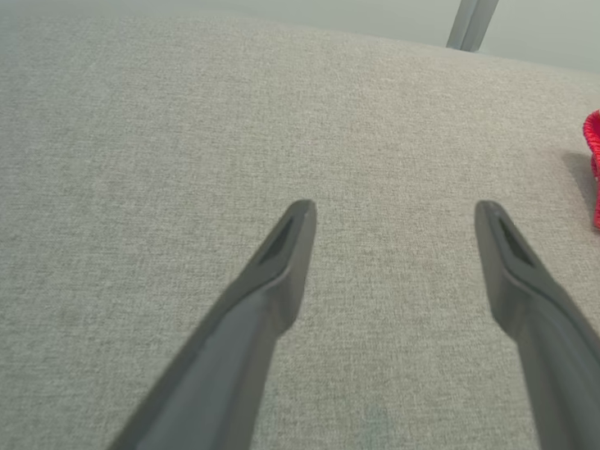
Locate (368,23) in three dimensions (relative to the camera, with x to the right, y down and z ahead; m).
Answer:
(0.117, -0.355, 0.669)

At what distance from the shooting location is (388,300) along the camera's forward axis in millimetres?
196

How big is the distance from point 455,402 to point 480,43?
726 mm

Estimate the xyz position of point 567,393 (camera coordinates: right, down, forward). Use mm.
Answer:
(42, 27, 58)

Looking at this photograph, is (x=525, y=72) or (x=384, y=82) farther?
(x=525, y=72)

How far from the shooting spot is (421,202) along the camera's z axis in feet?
0.768

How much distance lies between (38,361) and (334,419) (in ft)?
0.389

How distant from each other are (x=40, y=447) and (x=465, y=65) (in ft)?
1.342

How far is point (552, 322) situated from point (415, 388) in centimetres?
12.2

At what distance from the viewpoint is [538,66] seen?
15.76 inches

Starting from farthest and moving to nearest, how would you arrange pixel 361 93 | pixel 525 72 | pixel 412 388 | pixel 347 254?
pixel 525 72 > pixel 361 93 > pixel 347 254 > pixel 412 388

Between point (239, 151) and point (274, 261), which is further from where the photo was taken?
point (239, 151)

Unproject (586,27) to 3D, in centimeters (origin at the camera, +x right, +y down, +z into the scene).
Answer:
(55.0, -38.4, 65.2)

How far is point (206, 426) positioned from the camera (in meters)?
0.063

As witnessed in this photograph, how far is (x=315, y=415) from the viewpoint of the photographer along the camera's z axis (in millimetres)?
169

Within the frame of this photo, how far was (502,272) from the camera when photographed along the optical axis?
3.10 inches

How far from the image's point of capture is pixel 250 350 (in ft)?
0.240

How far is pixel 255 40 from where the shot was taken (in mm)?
358

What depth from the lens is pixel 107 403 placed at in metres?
0.171

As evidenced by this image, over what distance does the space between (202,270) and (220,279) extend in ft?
0.034

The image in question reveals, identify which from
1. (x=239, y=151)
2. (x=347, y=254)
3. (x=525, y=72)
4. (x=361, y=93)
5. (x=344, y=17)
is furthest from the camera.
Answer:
(x=344, y=17)

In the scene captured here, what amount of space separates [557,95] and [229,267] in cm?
34.8

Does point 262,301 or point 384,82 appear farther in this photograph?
point 384,82
